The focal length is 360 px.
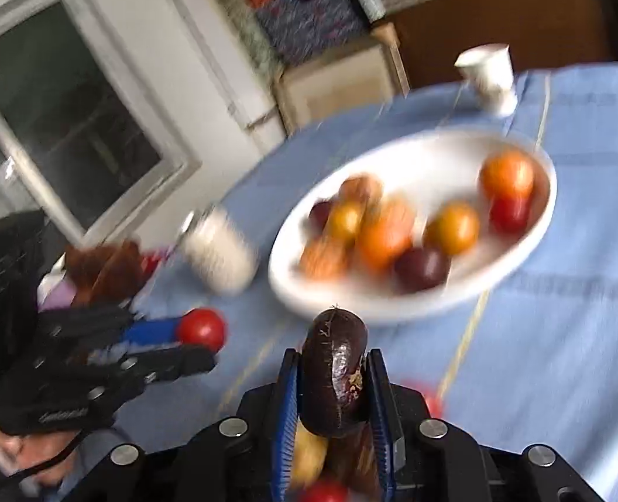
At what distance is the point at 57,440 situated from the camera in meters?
0.173

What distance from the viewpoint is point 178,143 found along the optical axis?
57.65 inches

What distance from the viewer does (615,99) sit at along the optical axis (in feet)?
0.997

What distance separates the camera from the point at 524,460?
60 millimetres

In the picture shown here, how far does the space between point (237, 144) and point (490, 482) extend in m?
1.683

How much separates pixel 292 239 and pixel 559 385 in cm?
27.1

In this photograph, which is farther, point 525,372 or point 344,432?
point 525,372

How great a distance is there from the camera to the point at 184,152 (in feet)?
4.881

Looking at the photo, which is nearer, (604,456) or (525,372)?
(604,456)

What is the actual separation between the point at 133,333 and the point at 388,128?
49.0 centimetres

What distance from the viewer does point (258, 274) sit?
0.402 m

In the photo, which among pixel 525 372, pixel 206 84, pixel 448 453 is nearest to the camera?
pixel 448 453

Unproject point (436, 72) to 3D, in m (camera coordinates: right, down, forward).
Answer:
(0.468, -0.679, 1.181)

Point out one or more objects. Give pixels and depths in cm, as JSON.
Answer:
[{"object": "dark purple fruit", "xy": [335, 372], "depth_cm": 10.1}]

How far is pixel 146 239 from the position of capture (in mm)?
1358

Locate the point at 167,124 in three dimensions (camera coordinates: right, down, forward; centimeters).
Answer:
(-61.7, -55.1, 141.6)

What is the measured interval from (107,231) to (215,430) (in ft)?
4.806

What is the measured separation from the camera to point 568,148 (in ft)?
0.949
